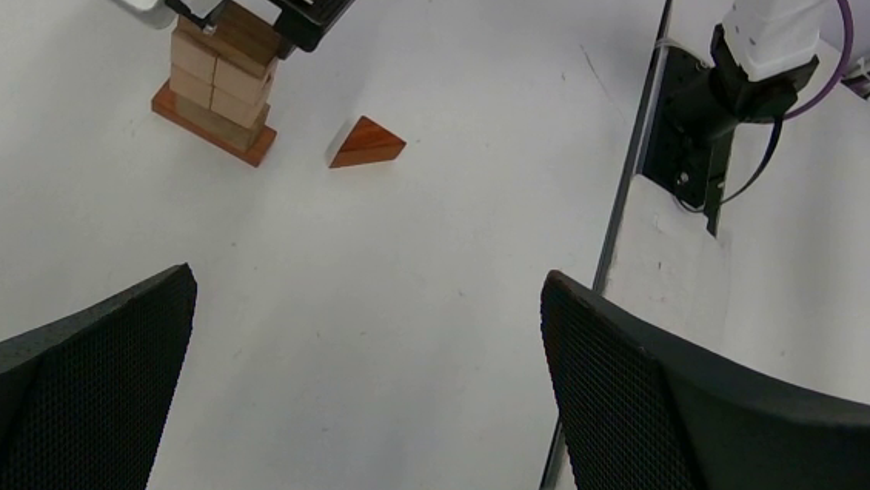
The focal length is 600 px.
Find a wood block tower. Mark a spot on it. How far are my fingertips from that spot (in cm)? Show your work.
Where the fingertips would meet: at (363, 280), depth ≈ 14.9 cm
Wood block tower: at (216, 90), depth ≈ 39.3 cm
Forward = object depth - fingertip depth = 39.3 - 14.9 = 24.4 cm
Right of the fingertips ≈ -10.6 cm
Down from the fingertips ≈ -9.5 cm
Distance = √(forward² + right² + down²) = √(24.4² + (-10.6)² + (-9.5)²) = 28.2 cm
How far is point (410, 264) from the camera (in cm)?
47.4
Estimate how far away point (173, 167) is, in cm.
43.8
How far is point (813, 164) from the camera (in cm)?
72.6
